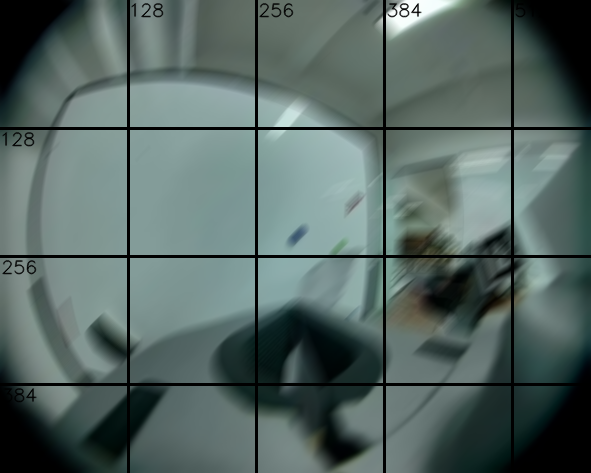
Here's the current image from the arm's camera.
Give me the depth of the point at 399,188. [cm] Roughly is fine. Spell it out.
two hundred fifteen centimetres

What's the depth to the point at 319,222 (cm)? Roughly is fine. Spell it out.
forty-one centimetres

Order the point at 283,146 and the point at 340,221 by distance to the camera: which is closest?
the point at 283,146

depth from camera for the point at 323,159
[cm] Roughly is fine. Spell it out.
forty-one centimetres

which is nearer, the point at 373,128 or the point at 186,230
the point at 186,230

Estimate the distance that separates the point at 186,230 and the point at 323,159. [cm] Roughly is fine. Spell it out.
forty-two centimetres

